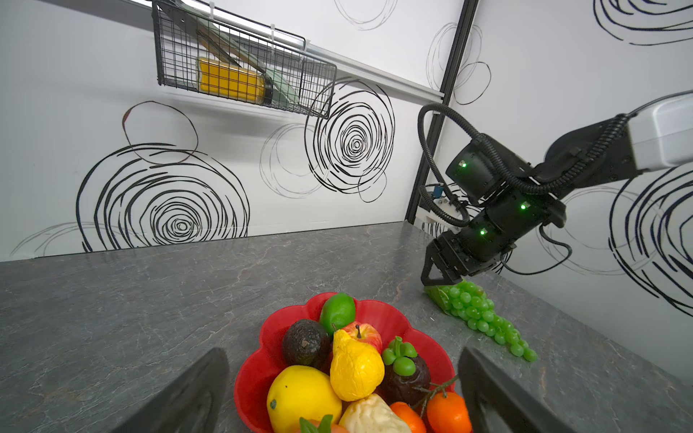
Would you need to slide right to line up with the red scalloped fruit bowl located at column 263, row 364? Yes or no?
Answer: No
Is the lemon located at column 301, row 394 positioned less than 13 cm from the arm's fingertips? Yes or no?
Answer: No
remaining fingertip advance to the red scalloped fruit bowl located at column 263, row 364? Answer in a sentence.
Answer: The approach depth from the fingertips to the red scalloped fruit bowl located at column 263, row 364 is about 0.118 m.
